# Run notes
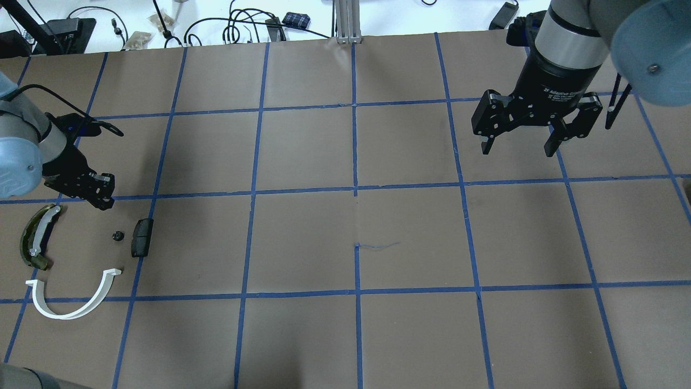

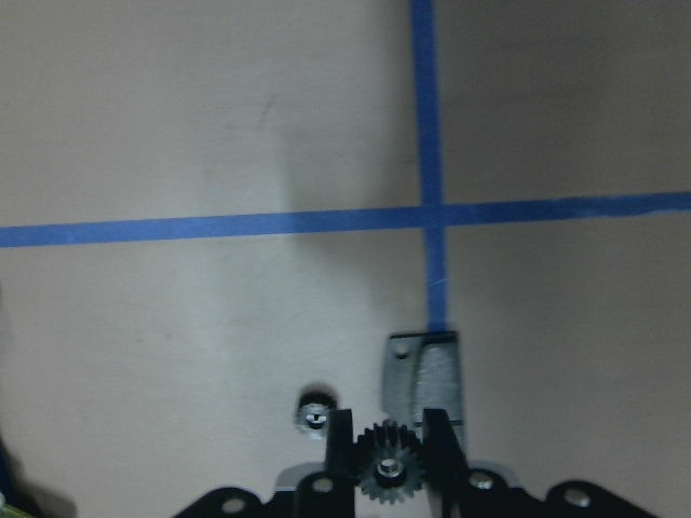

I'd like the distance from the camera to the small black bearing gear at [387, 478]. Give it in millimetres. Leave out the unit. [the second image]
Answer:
147
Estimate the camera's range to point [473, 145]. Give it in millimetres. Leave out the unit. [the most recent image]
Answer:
222
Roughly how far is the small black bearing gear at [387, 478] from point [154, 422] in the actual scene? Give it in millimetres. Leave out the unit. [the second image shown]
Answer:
165
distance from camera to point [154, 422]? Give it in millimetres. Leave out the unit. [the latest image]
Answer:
265
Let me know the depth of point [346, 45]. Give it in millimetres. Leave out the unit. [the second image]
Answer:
213
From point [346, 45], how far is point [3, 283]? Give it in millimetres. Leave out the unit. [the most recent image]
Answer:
201
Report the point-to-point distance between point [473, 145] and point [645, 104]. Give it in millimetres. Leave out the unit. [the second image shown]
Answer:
75
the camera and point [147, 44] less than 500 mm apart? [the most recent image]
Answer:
Yes
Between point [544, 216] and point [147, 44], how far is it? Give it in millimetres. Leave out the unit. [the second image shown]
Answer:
192
